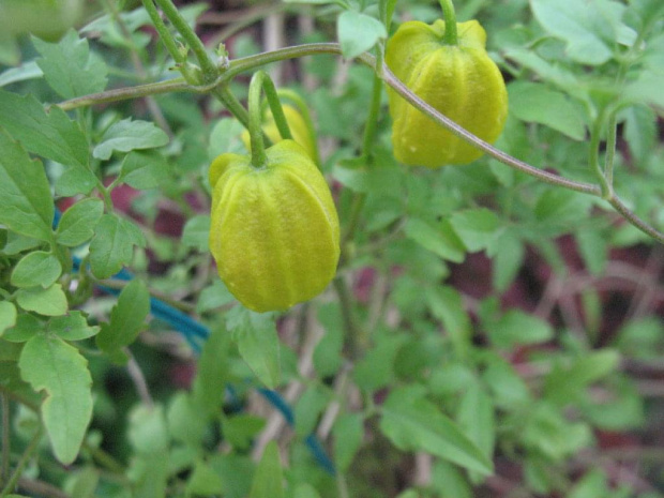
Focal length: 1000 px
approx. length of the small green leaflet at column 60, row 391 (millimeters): 27
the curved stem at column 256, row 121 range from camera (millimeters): 213
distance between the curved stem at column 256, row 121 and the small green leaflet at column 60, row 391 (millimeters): 70
